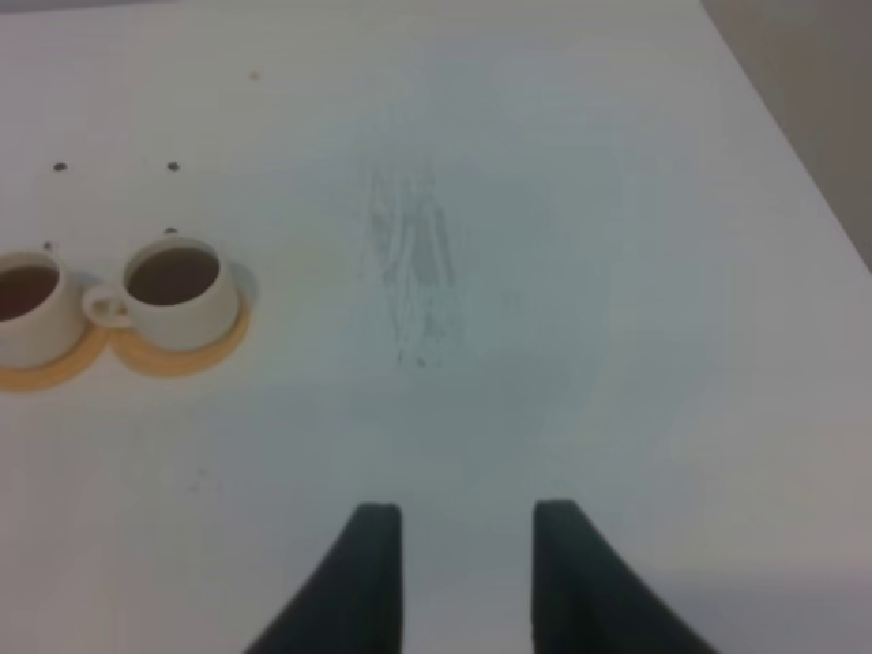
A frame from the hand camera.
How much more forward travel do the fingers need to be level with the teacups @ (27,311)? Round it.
around 27 cm

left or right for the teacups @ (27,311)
left

